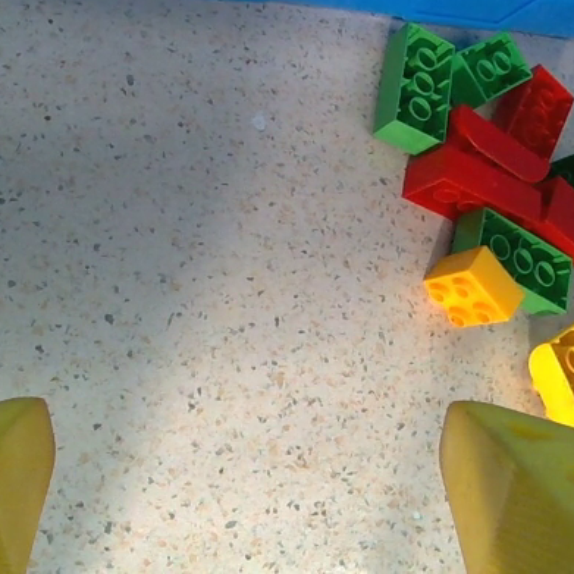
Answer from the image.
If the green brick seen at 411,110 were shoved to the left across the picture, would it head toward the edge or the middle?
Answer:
the middle
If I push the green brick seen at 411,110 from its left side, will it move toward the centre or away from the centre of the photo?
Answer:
away from the centre
